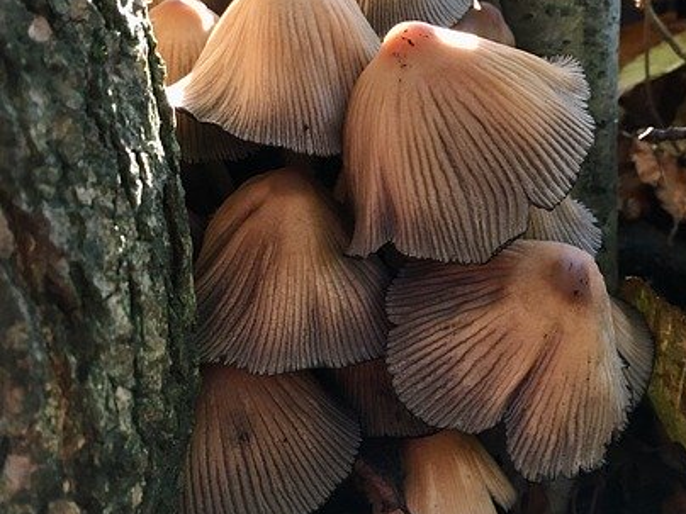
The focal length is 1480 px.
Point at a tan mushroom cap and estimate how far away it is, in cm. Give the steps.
Pixel: (459, 143)
Endpoints: (350, 201), (583, 77)
Size in the image = √((583 − 350)² + (201 − 77)²) = 264 px
True size ≈ 3.9 cm
Distance from the camera = focal length × true size ÷ size in the image = 1480 × 3.9 ÷ 264 = 21.9 cm
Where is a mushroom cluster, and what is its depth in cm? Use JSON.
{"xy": [371, 189], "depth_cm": 21.9}
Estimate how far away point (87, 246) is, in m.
0.185
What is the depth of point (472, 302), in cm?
22.4
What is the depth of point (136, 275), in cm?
19.4
